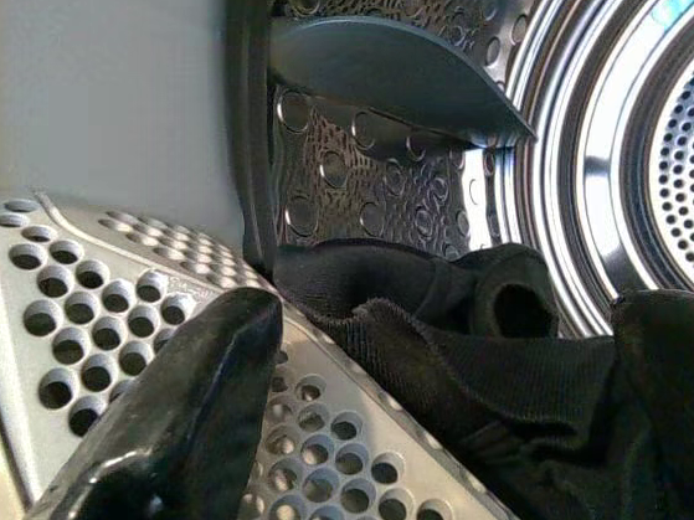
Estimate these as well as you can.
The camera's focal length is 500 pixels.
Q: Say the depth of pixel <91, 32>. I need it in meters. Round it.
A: 0.15 m
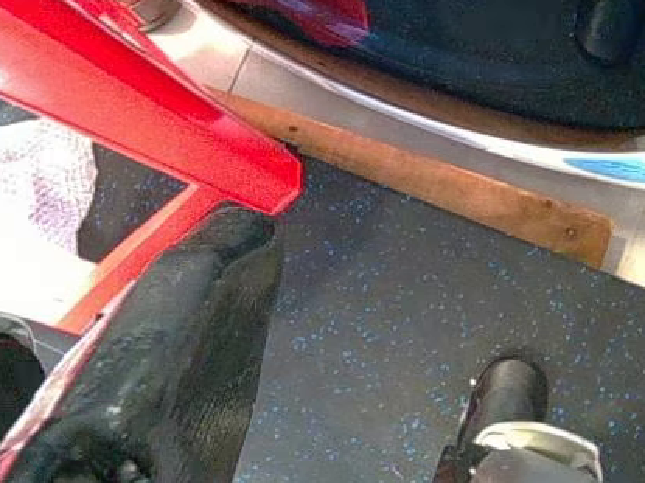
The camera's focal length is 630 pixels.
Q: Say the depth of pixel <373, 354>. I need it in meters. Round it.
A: 0.62 m
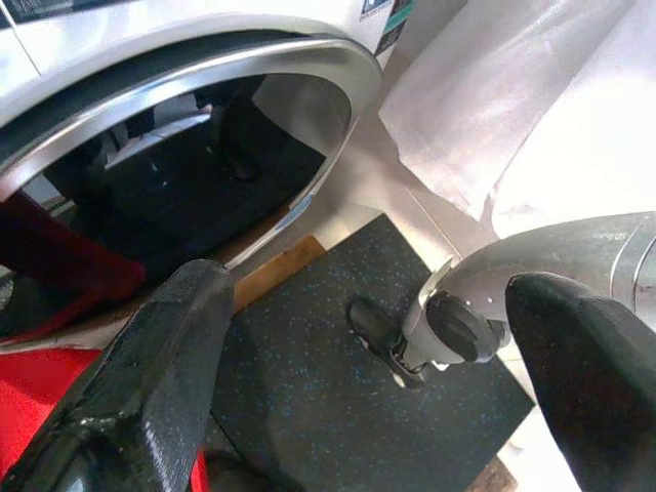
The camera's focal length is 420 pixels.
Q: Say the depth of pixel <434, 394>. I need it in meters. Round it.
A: 0.75 m
